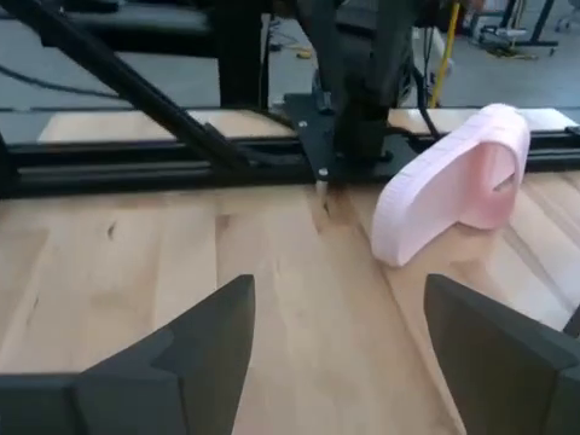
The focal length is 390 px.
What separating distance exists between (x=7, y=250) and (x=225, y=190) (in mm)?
188

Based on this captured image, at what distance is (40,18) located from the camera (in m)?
0.288

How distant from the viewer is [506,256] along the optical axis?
0.346m

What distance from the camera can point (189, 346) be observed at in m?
0.066

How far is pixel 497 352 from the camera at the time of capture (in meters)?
0.072

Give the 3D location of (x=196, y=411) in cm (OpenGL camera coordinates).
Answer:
(-1.5, -3.1, -6.3)

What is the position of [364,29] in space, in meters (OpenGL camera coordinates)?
(0.066, 0.166, -0.341)

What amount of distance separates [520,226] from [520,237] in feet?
0.061

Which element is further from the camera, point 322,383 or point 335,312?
point 335,312

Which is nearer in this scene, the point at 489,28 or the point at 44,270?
the point at 44,270

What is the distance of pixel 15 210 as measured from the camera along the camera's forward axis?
0.364m

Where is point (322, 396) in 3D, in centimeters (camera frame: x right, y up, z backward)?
(2.0, -11.2, -24.1)

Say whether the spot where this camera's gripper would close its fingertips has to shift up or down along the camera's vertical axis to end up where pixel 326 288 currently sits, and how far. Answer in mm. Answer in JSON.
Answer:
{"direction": "down", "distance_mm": 37}

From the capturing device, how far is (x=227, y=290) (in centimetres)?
9.3

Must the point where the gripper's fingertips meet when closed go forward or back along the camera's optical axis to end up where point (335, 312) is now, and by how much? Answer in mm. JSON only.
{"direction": "forward", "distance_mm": 183}

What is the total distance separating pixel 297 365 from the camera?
0.258 metres

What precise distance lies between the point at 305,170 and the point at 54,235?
23.6cm

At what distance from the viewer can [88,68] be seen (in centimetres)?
31.5

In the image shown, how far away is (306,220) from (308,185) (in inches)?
2.28

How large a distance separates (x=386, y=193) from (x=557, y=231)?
0.710ft

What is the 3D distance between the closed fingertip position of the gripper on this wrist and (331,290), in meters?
0.204

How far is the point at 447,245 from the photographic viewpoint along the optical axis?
1.161ft

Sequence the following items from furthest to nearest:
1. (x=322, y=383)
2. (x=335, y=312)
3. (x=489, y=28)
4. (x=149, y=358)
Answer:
1. (x=489, y=28)
2. (x=335, y=312)
3. (x=322, y=383)
4. (x=149, y=358)

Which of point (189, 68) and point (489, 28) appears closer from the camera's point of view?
point (189, 68)

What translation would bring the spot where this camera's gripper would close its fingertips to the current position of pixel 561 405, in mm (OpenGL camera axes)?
(25, -10, 52)

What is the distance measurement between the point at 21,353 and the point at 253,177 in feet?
0.781

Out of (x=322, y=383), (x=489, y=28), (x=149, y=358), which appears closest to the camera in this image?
(x=149, y=358)
